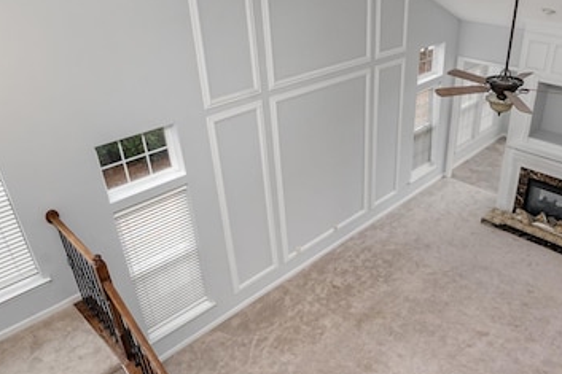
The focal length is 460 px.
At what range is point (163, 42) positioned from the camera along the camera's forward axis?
4.22 metres

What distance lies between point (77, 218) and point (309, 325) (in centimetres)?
288

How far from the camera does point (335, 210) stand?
6613mm

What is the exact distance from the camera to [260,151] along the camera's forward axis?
208 inches

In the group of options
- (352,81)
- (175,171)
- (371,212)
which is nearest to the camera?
(175,171)

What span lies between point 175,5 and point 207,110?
99 centimetres

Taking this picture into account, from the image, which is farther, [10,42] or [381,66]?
[381,66]

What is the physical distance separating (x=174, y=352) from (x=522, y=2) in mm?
5771

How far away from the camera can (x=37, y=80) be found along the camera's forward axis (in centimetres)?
377

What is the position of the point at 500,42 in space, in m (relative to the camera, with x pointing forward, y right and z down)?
(6.64, 3.43, -2.27)

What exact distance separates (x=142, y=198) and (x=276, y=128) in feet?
5.25

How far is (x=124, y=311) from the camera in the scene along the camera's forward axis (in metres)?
3.47

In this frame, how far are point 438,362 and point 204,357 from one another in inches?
104

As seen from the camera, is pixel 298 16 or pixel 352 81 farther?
pixel 352 81

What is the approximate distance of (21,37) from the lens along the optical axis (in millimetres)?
3623

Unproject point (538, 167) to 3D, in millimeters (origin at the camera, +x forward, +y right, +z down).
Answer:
(6604, 4046, -296)

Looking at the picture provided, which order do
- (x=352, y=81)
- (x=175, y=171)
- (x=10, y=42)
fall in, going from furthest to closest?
(x=352, y=81)
(x=175, y=171)
(x=10, y=42)

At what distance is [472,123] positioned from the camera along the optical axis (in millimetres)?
8938

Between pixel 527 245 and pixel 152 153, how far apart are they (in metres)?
5.48

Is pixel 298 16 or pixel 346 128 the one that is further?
pixel 346 128

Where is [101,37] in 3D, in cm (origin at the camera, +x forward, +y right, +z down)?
(392, -137, -118)

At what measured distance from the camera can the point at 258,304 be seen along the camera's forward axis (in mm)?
6068

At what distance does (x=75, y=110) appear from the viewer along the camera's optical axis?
13.1 feet
